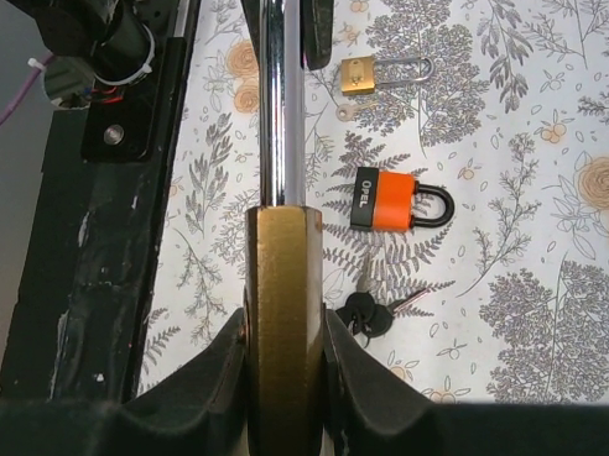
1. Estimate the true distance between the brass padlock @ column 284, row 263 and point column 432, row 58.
35.8 cm
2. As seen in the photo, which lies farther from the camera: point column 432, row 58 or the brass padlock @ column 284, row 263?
point column 432, row 58
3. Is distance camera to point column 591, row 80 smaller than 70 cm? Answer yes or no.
yes
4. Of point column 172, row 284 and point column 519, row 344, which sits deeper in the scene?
point column 172, row 284
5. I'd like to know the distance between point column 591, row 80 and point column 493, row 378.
23.0 cm
